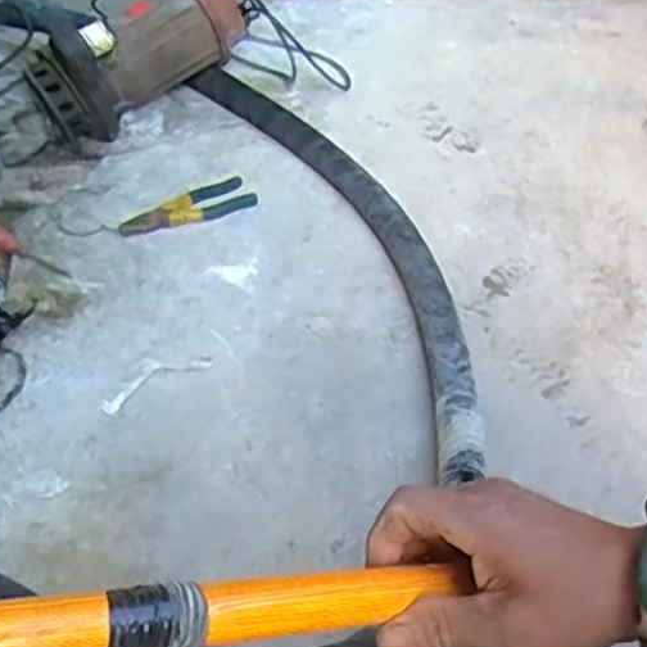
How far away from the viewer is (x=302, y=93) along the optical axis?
4.403 ft

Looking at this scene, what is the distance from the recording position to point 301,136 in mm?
1209

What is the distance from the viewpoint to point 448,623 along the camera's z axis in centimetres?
32.9

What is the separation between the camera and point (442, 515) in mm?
335

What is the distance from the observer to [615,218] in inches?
46.49

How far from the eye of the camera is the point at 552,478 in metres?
0.856

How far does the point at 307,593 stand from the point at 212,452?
1.814 ft

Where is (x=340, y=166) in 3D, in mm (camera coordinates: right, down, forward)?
(26, -230, 1163)

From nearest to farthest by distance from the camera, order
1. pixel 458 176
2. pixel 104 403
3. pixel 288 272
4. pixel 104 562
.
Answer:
pixel 104 562
pixel 104 403
pixel 288 272
pixel 458 176

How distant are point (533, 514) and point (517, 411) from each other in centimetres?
60.3

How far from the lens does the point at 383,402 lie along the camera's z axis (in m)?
0.916

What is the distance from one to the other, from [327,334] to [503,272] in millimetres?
280

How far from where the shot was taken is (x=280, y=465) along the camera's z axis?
0.860 m

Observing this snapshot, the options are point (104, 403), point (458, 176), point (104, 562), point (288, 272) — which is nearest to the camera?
point (104, 562)

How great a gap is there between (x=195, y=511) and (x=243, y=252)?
1.313 feet

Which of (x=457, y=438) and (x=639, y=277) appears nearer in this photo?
(x=457, y=438)

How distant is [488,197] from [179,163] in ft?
1.538

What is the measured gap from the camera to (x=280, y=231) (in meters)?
1.123

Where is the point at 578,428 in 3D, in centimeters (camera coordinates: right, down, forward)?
(30.1, 12.4, 90.4)

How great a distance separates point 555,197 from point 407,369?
0.443m

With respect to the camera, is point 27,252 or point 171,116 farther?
point 171,116

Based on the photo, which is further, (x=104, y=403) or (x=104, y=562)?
(x=104, y=403)

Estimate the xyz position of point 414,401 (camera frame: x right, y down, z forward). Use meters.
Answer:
(0.106, 0.091, 0.915)
